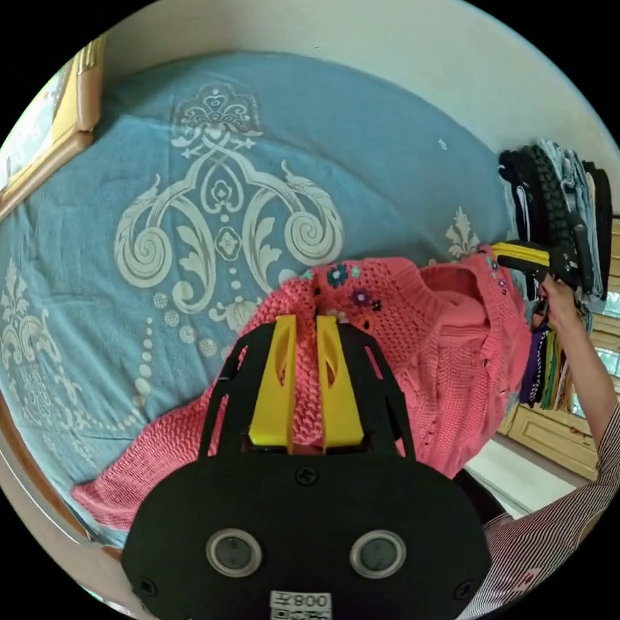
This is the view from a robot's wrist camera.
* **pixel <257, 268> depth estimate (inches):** 7
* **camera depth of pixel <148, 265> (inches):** 6
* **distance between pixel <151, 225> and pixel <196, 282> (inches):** 3
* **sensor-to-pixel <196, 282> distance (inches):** 6
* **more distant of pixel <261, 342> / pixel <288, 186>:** pixel <288, 186>
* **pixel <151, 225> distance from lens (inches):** 5
